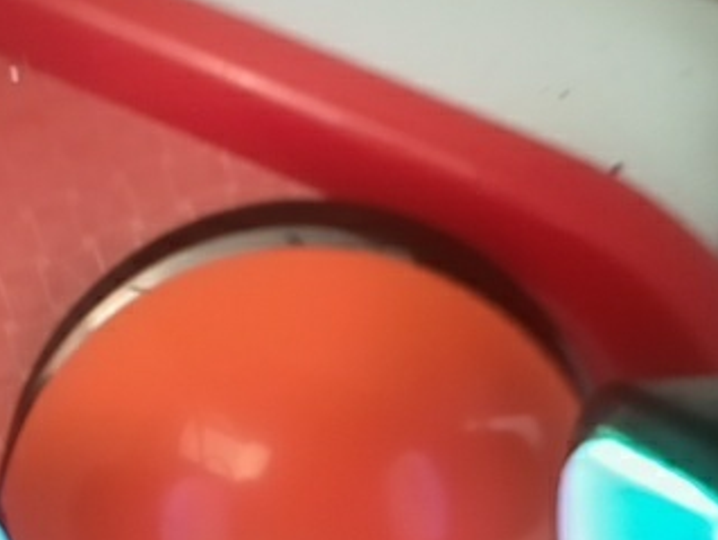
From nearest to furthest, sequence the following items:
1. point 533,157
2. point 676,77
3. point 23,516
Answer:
point 23,516 < point 533,157 < point 676,77

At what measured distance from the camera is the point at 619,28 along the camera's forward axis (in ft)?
0.437

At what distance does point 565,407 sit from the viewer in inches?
3.39

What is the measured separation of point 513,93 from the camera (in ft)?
0.430

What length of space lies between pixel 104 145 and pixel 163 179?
1.2 cm

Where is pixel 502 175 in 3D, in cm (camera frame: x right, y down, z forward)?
(2.0, -1.3, 10.7)

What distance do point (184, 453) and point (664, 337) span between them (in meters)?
0.070

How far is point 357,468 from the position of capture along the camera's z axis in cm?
8.3

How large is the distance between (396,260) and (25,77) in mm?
78

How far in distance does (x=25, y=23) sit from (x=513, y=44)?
0.083m

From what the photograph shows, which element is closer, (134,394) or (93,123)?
(134,394)

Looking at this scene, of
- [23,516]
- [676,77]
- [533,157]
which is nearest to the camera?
[23,516]

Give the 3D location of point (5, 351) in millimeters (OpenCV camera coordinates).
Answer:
(-58, 14, 119)

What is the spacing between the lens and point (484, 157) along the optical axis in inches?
4.22

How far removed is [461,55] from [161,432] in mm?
84

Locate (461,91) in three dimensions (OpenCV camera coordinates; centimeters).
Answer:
(1.8, -3.1, 13.0)

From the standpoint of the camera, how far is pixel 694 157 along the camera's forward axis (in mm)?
132

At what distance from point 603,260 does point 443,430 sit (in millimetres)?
39

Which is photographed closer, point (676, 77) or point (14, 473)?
point (14, 473)

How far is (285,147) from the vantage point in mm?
116

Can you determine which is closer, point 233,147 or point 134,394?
point 134,394

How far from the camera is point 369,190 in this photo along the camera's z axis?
117mm

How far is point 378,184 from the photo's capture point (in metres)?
0.115
